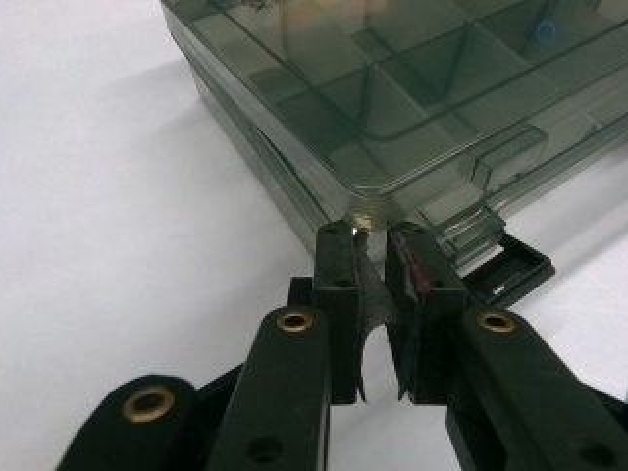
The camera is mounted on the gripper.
From the lens, the point at (199, 22) is about 16 cm away.
The range from the camera to the point at (112, 415) is 6 cm.
Comparing how far the point at (224, 250) and the point at (316, 185) are from the camera, the farther is the point at (224, 250).
